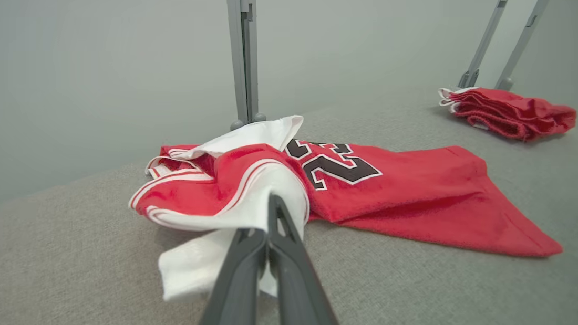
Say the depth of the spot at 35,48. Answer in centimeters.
41.3 cm
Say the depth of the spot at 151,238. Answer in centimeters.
22.4 cm
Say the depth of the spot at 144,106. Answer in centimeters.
55.7 cm
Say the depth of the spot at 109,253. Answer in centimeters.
21.0 cm
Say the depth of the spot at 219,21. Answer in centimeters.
55.8 cm
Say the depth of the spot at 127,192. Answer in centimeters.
28.1 cm
